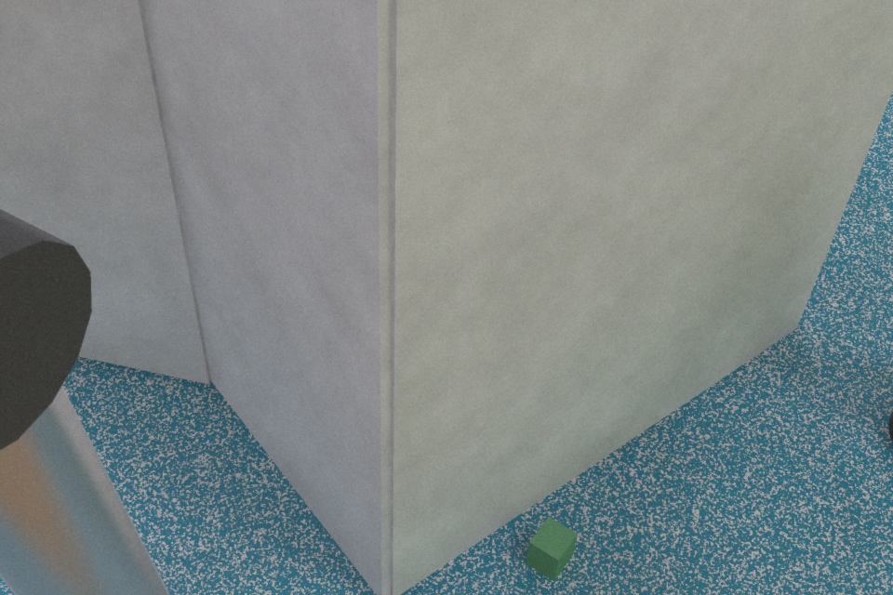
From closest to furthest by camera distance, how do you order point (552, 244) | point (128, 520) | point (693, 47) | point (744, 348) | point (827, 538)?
point (128, 520) → point (693, 47) → point (552, 244) → point (827, 538) → point (744, 348)

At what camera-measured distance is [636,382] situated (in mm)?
1014

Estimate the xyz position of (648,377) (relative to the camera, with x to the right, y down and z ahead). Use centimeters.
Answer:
(15.6, 6.2, 102.4)

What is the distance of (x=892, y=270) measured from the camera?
1.22 metres

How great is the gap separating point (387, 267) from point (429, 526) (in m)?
0.31

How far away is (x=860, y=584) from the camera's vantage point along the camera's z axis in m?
1.02

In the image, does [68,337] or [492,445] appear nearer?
[68,337]

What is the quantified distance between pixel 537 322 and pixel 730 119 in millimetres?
172

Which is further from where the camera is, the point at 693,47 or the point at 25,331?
the point at 693,47

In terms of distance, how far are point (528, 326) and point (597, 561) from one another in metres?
0.27

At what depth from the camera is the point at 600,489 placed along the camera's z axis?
1062 mm

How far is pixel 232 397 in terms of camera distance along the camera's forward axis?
1081 mm

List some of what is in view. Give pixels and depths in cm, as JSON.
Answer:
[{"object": "block", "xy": [551, 548], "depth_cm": 99.0}]

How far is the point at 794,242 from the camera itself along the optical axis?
102.6 centimetres

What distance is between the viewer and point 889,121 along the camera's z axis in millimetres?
1336

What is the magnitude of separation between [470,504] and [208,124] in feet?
1.13

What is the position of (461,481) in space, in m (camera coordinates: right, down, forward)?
(0.011, 0.128, 0.930)

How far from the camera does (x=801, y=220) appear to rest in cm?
100.4
